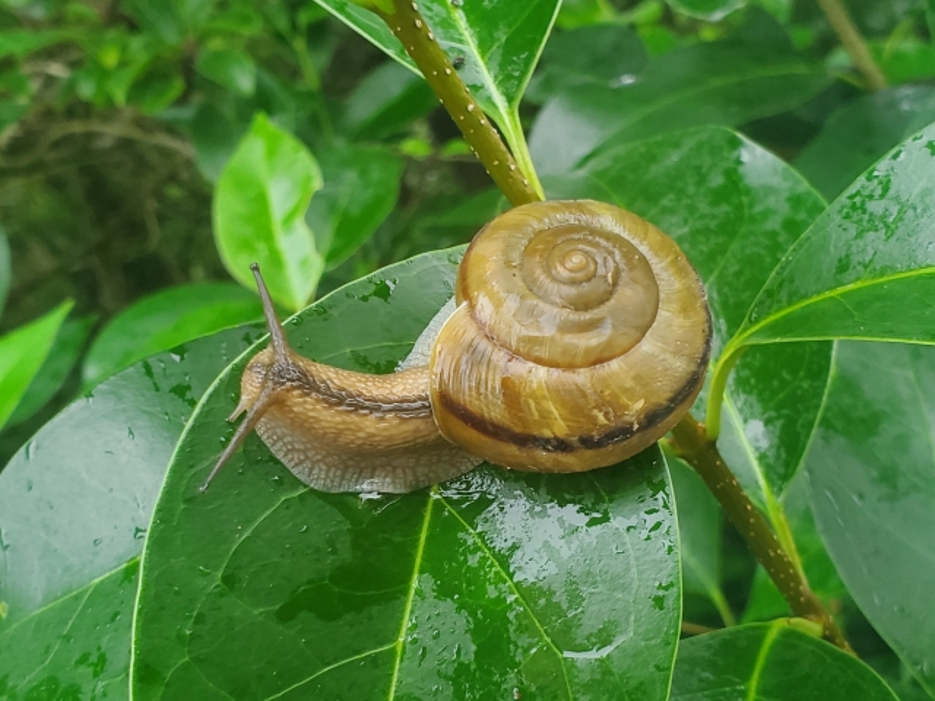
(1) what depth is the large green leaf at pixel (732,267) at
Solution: 12.7 centimetres
